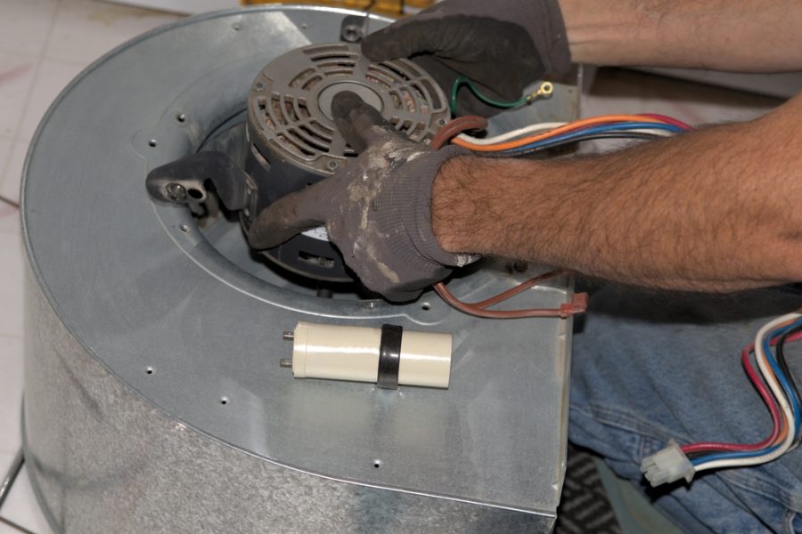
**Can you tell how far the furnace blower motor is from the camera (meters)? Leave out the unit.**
1.028

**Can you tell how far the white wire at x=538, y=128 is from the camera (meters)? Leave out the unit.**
1.093

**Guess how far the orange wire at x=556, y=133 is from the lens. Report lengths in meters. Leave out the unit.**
1.064

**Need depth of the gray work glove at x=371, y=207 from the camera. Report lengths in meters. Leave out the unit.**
0.962

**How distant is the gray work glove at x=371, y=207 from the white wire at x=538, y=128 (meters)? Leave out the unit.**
0.188

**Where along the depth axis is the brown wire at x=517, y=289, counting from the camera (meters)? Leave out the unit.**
1.036

